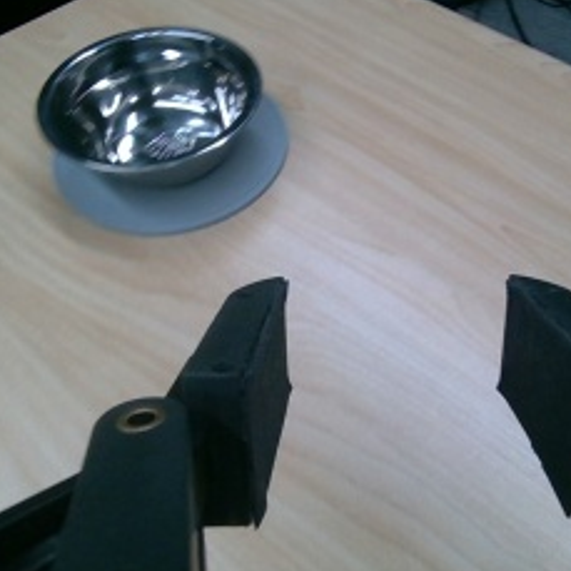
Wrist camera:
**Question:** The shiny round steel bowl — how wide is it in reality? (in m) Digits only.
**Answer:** 0.133

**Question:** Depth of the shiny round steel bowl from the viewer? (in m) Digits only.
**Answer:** 0.380

